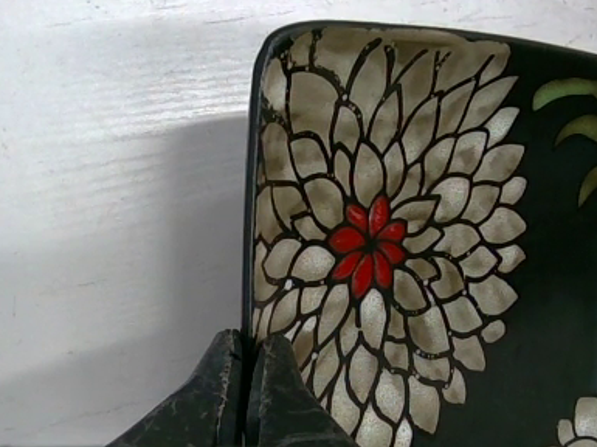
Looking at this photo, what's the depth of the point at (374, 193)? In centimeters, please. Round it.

It's 18 cm away.

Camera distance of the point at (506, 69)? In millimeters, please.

Maybe 196 mm.

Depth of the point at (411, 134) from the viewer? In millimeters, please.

Somewhere near 183 mm.

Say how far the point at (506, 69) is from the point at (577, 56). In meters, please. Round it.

Around 0.03 m.

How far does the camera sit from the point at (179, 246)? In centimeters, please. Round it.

The camera is 21 cm from the point at (179, 246).

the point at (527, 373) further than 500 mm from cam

no

